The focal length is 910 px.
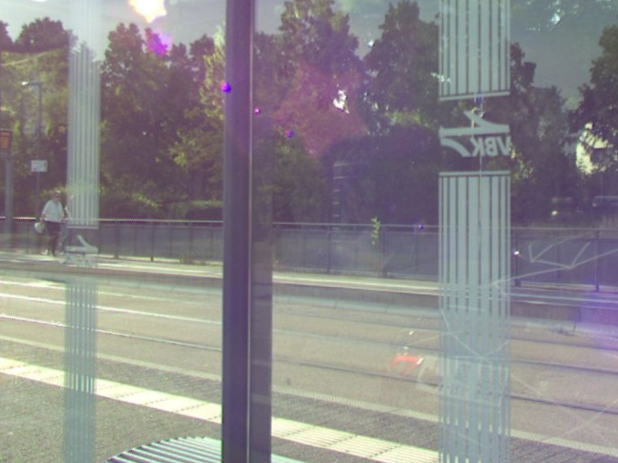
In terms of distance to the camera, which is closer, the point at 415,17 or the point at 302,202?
the point at 415,17

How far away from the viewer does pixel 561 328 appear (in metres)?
11.4

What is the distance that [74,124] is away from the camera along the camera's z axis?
270cm

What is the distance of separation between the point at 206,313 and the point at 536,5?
12.2 m

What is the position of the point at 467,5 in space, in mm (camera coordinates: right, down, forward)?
(293, -407, 1651)

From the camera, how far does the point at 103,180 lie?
8.73ft

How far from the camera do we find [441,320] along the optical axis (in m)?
12.6

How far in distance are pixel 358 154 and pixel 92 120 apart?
39.4 inches

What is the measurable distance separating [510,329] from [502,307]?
1.77ft

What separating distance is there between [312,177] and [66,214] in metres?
25.6

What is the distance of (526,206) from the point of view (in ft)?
93.4

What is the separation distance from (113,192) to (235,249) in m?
17.3

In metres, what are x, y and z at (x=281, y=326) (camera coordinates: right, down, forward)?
(-0.34, 1.19, 12.13)

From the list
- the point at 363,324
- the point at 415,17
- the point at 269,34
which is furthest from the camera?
the point at 363,324

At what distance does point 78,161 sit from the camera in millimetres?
2699

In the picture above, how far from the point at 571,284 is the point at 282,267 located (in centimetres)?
642

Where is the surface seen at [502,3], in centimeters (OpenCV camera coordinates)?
(39, -44, 178)

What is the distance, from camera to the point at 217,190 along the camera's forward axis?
2137 millimetres

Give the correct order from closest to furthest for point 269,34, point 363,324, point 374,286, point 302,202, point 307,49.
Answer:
point 269,34 < point 363,324 < point 374,286 < point 307,49 < point 302,202

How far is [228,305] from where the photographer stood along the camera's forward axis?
1503 cm

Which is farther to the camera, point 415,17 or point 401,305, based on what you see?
point 401,305

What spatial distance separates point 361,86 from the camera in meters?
2.00

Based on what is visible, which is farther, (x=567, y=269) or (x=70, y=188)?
(x=567, y=269)
